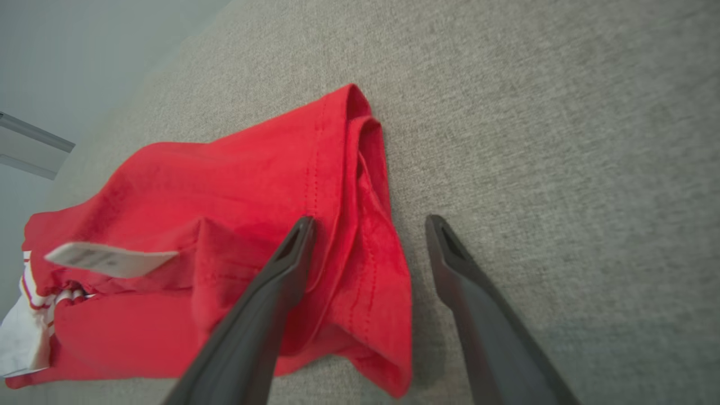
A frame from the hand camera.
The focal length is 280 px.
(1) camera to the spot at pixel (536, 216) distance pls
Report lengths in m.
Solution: 0.086
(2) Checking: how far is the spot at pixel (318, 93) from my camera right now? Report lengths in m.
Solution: 0.146
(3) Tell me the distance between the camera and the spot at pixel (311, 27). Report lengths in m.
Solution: 0.171
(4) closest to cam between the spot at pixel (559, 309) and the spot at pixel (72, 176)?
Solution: spot at pixel (559, 309)
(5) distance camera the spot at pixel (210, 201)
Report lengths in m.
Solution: 0.141
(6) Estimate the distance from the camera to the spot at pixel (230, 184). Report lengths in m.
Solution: 0.136
